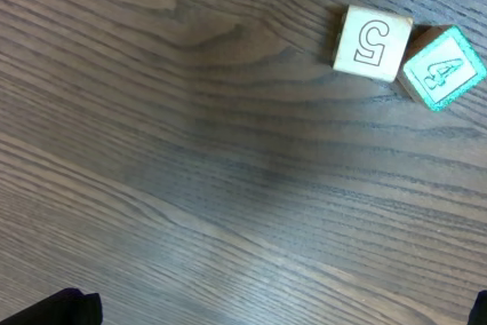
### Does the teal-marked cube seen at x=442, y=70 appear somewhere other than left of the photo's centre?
yes

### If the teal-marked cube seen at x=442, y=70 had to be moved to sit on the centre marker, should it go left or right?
left

